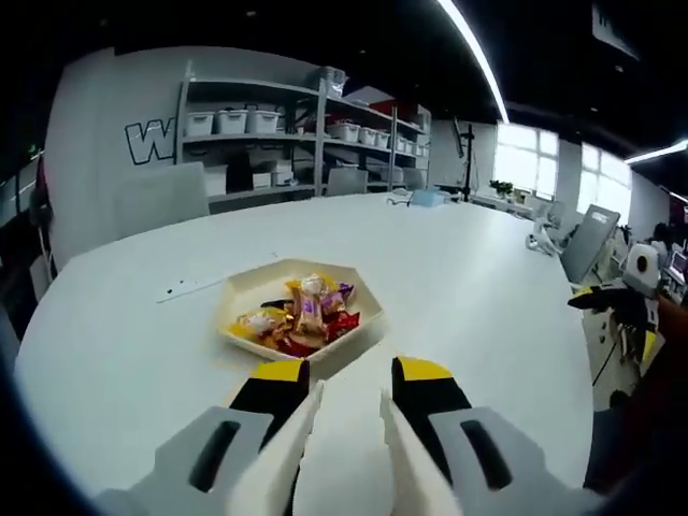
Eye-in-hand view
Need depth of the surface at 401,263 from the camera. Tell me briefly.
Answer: The depth of the surface at 401,263 is 0.457 meters.
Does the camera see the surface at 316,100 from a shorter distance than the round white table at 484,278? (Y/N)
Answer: N
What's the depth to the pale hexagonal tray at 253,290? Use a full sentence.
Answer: The range from the camera to the pale hexagonal tray at 253,290 is 0.314 meters.
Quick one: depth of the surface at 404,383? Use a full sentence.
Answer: The range from the camera to the surface at 404,383 is 0.076 meters.
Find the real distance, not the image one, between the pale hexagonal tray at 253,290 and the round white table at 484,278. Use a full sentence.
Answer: A straight line from the pale hexagonal tray at 253,290 to the round white table at 484,278 would be 0.426 meters long.
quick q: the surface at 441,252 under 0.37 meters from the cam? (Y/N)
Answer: N
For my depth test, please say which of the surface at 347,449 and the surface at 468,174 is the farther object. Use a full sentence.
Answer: Seen from the camera, of the surface at 347,449 and the surface at 468,174 the further one is the surface at 468,174.
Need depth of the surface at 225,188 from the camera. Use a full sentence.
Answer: The surface at 225,188 lies at roughly 1.909 meters from the camera.
